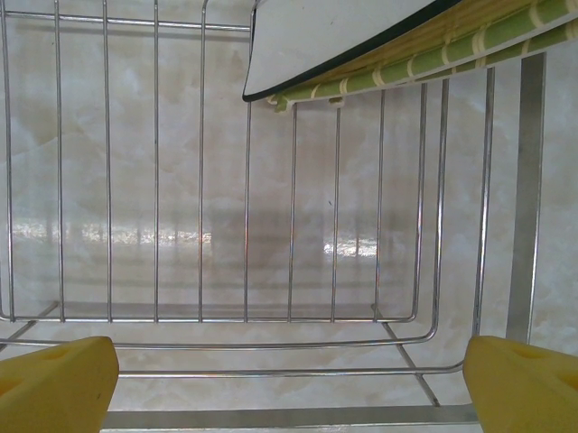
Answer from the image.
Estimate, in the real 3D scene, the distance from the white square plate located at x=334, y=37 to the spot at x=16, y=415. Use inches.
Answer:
6.5 inches
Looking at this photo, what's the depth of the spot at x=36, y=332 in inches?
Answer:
10.0 inches
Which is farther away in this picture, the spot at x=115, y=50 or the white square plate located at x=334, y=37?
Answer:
The spot at x=115, y=50
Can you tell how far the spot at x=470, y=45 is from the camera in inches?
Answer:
5.2 inches
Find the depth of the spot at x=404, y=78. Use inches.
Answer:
6.3 inches
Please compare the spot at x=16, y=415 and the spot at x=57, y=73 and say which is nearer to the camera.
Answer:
The spot at x=16, y=415
